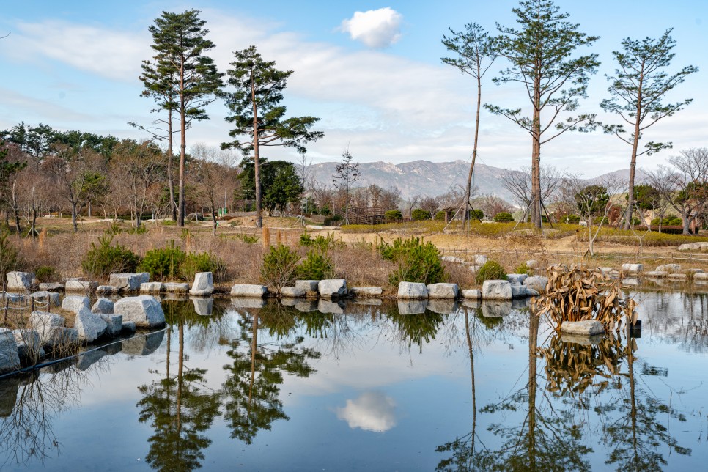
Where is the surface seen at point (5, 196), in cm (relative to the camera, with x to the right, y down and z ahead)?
(-1811, -208, 3042)

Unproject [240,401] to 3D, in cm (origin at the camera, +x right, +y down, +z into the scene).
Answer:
(-107, 156, 551)

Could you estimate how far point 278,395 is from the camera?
5719 mm

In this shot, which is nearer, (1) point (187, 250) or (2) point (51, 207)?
(1) point (187, 250)

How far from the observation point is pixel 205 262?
13.5 metres

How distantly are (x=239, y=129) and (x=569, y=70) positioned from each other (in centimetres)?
1907

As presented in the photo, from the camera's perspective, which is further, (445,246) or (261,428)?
(445,246)

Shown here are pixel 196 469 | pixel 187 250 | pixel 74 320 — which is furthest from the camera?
pixel 187 250

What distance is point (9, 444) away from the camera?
4562 mm

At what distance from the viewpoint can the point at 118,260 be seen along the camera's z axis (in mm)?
13680

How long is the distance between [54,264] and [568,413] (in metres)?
12.9

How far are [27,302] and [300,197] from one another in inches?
1475

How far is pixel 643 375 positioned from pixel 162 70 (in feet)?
109

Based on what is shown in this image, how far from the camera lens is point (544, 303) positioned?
8.79m

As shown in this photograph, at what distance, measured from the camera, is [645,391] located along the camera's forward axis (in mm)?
5910

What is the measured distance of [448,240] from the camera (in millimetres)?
24797

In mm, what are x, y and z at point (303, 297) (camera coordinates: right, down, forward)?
(-1062, 1310, 12383)

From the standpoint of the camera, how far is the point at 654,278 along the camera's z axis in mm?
16719

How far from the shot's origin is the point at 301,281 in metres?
12.7

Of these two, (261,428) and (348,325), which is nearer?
(261,428)

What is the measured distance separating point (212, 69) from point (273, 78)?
380 centimetres

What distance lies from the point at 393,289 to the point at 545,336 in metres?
4.52

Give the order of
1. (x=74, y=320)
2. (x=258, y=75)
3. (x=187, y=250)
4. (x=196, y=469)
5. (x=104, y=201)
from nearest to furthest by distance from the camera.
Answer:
(x=196, y=469), (x=74, y=320), (x=187, y=250), (x=258, y=75), (x=104, y=201)
